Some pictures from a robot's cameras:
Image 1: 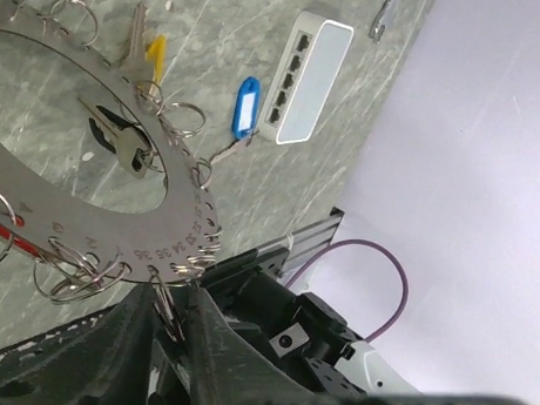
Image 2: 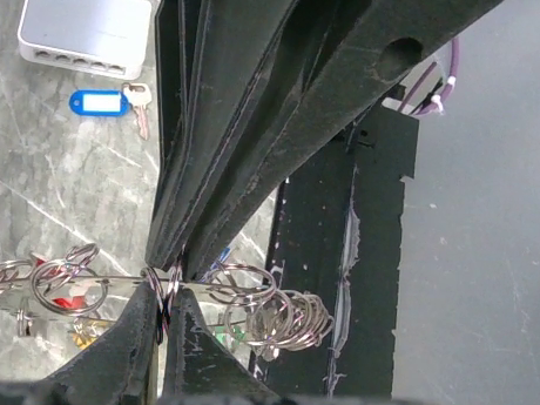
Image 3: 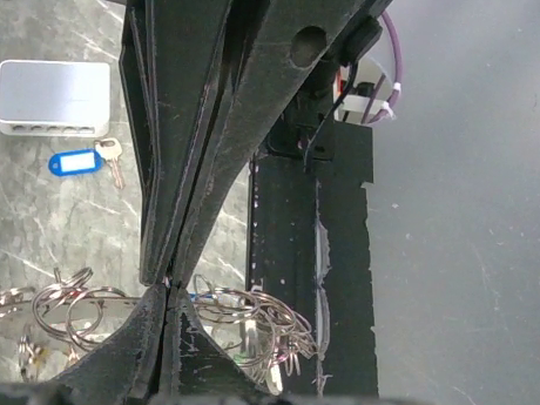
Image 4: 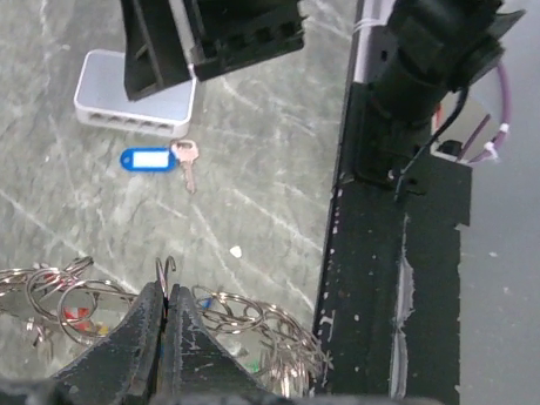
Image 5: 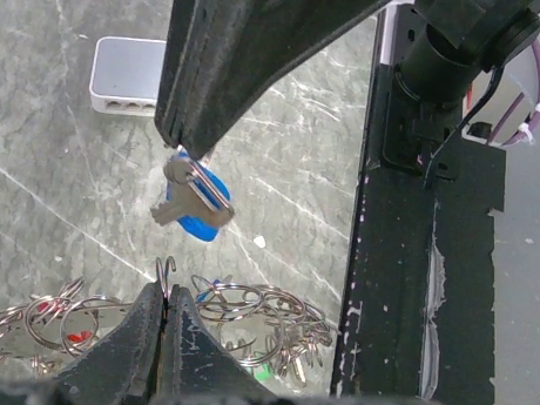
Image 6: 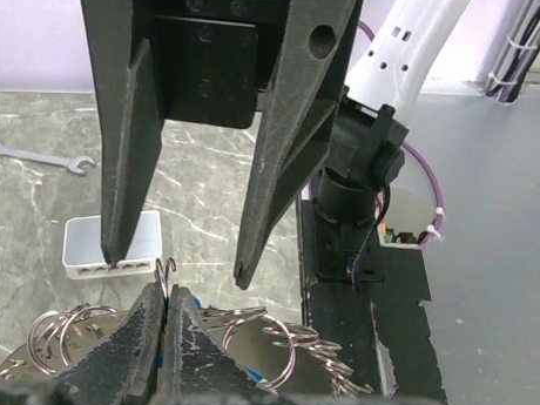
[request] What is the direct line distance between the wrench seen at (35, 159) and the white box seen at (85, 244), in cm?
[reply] 19.1 cm.
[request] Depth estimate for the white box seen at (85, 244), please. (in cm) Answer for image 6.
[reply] 51.0 cm.
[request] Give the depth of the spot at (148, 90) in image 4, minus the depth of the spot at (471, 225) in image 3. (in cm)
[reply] -25.3 cm.
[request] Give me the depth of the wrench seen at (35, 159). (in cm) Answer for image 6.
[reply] 62.8 cm.
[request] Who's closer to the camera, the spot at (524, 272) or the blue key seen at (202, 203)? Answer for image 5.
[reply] The blue key seen at (202, 203).
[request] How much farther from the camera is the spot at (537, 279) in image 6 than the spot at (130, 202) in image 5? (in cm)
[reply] 15.1 cm.
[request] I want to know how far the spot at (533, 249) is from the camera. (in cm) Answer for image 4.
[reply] 49.4 cm.
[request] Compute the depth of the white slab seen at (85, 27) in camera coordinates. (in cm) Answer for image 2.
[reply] 41.2 cm.
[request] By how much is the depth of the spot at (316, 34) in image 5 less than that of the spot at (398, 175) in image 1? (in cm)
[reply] 64.9 cm.
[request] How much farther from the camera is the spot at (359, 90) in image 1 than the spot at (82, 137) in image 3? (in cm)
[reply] 14.1 cm.
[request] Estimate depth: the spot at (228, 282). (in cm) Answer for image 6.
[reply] 52.4 cm.
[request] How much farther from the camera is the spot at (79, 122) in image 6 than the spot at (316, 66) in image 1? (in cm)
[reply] 26.6 cm.
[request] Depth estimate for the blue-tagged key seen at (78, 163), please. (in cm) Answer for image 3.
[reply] 45.3 cm.
